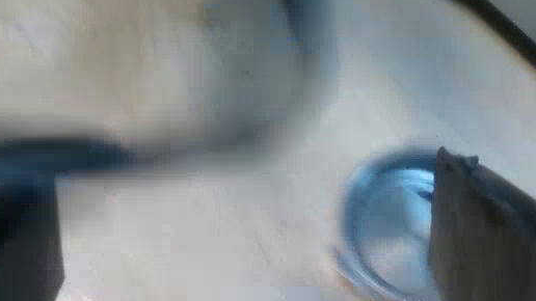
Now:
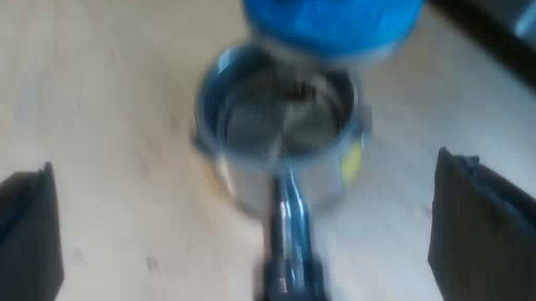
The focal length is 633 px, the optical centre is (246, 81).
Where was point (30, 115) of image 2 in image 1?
[136, 217]
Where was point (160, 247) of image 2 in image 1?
out of view
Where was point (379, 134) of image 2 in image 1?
hidden
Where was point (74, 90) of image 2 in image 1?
[176, 187]
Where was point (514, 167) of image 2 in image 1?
out of view
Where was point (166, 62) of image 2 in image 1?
[266, 153]
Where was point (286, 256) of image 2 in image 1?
out of view
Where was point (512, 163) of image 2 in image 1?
out of view
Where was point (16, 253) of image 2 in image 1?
on the gripper
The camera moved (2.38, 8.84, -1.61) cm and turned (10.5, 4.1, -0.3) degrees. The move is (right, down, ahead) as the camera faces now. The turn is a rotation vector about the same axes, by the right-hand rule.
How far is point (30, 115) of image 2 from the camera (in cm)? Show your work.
Match in image 1: (136, 217)
Lens distortion: small
Without the rotation = (136, 217) rotated by (-10.5, -4.1, 0.3) degrees = (79, 347)
Parallax in y = 347 - 115 = 232 px
Pixels from centre = 347 - 81 = 266 px
Depth = (focal length × move down - pixels from centre × move ahead) / parallax = (633 × 8.84 - 266 × (-1.61)) / 232 = (5595.72 - (-428.26)) / 232 = 6023.98 / 232 = 26.0 cm
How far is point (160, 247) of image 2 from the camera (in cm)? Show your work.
Match in image 1: out of view, so can't triangulate
Depth ≈ 23.3 cm
